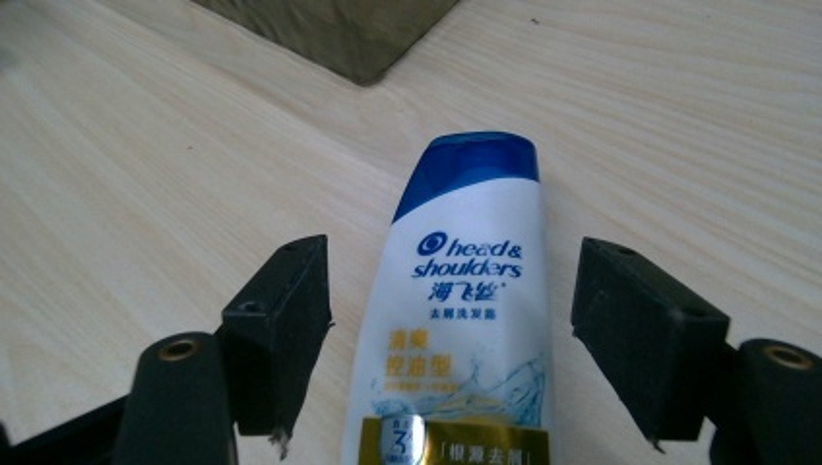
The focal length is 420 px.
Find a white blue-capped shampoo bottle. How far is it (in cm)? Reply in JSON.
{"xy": [452, 382], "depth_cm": 11.1}
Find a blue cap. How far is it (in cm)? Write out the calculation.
Position in the image: (466, 159)
Edges: (409, 180), (531, 147)
Size in pixels = √((531 − 409)² + (180 − 147)²) = 126 px
Real size ≈ 4.5 cm
Distance = focal length × real size ÷ size in pixels = 420 × 4.5 ÷ 126 = 15.0 cm
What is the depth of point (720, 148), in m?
0.18
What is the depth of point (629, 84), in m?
0.20
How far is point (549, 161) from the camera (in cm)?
18.3
